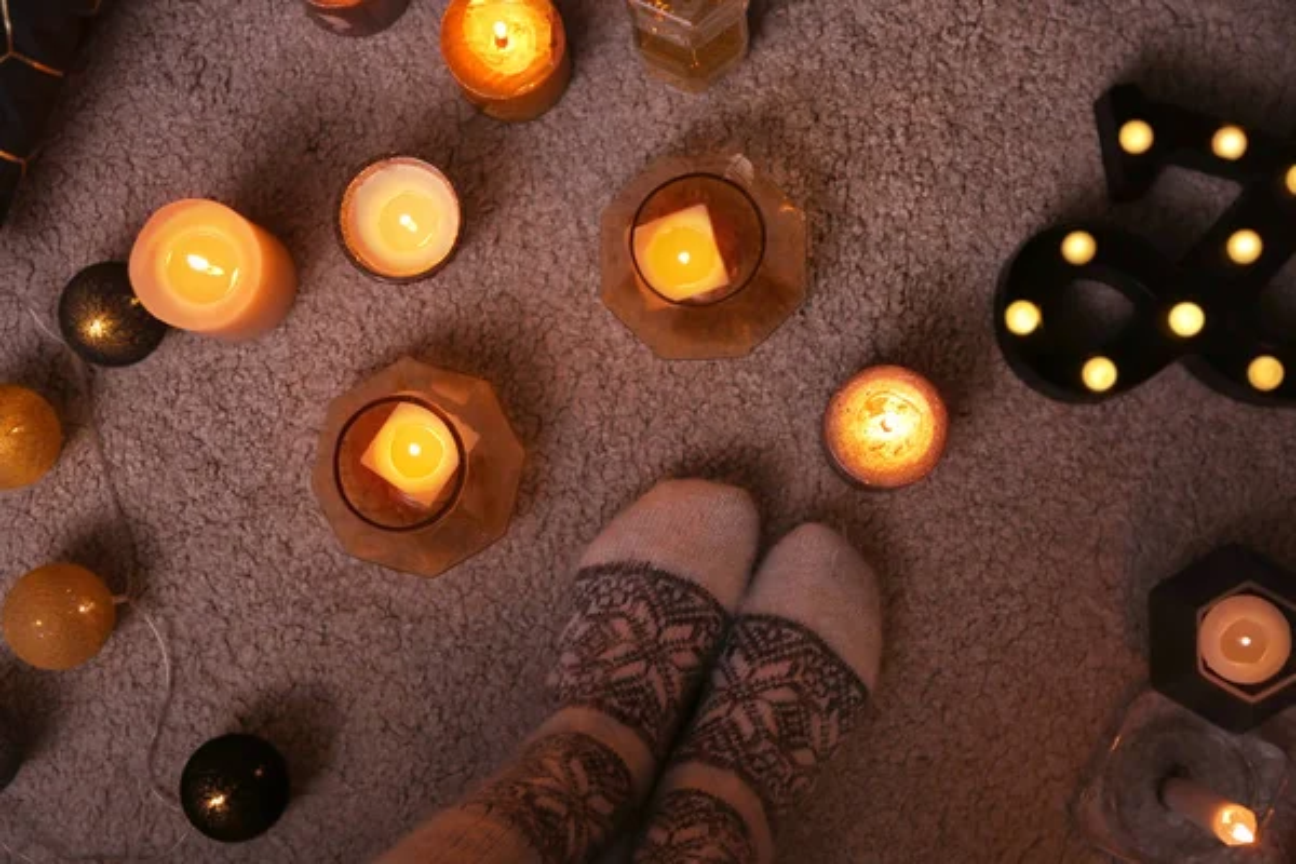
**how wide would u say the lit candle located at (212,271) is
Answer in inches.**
2.7

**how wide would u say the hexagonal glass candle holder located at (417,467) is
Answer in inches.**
4.4

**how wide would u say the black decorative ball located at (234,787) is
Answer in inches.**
2.4

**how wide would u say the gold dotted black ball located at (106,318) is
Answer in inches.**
2.4

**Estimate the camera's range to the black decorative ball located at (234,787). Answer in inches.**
37.6

